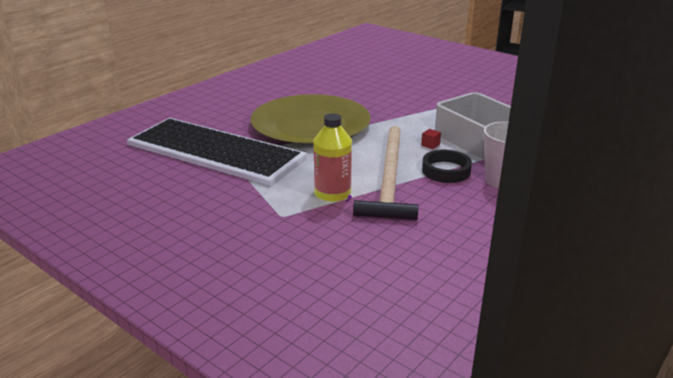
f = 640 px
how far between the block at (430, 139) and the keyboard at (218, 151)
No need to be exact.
approximately 0.4 m
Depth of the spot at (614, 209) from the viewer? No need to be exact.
approximately 0.6 m
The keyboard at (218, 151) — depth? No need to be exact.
approximately 1.3 m
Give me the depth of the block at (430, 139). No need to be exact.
approximately 1.3 m
